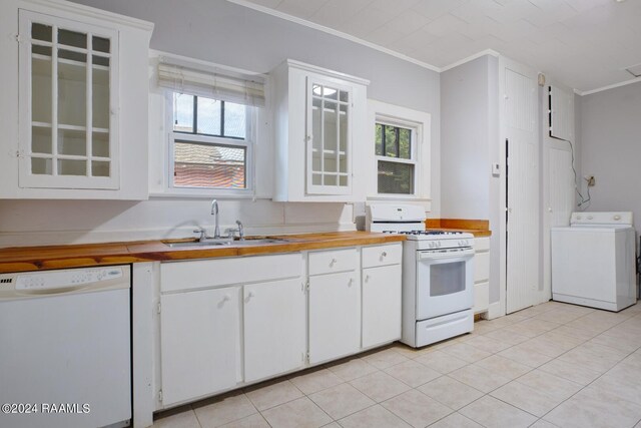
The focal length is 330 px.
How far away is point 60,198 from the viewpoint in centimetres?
175

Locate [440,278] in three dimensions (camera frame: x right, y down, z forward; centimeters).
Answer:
(98, 53, 275)

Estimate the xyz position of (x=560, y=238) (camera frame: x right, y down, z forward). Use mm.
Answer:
(2900, 291, 4039)

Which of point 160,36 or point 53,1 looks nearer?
point 53,1

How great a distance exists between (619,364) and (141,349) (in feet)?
10.4

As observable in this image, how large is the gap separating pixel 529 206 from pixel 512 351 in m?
1.86

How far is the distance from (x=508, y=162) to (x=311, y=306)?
2.69 meters

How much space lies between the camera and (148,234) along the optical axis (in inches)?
86.7

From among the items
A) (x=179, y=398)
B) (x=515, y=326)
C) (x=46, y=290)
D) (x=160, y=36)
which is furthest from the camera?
(x=515, y=326)

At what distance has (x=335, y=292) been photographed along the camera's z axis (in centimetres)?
232

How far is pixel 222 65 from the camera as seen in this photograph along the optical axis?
247 cm

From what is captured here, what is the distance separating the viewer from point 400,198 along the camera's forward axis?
356 centimetres

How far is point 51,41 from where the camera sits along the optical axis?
1.72 metres

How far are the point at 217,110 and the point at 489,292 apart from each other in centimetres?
307

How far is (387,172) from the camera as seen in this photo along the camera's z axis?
3545mm

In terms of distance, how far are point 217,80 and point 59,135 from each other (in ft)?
3.56

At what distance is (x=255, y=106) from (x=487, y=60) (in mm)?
2430

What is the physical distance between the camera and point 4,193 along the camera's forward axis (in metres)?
1.62

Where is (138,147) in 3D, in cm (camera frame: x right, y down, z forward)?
(-104, -38, 191)

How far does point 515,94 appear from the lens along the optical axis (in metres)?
3.61

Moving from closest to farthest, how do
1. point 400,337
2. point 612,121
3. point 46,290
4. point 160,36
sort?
point 46,290 → point 160,36 → point 400,337 → point 612,121
